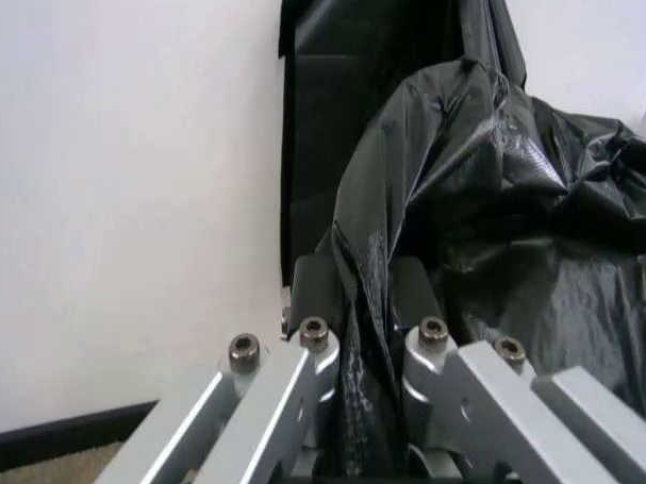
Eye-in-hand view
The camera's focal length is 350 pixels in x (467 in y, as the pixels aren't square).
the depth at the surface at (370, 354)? 10.0 centimeters.
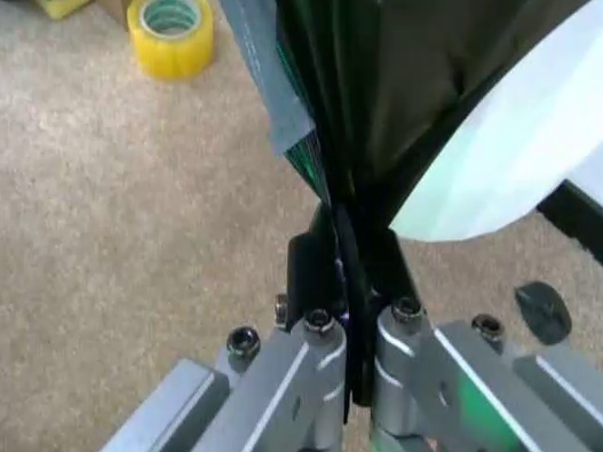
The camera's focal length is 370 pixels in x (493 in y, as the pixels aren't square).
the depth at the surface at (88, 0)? 56.8 centimeters.
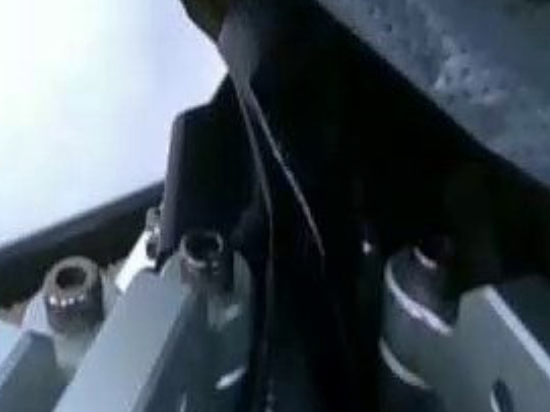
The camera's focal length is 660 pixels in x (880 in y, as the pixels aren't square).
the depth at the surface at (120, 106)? 45.6 centimeters.
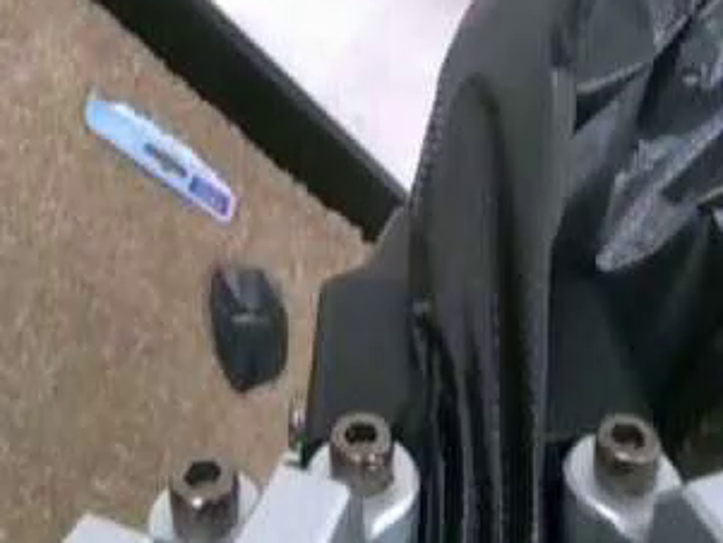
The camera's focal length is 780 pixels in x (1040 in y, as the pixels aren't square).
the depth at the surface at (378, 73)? 51.8 centimeters.
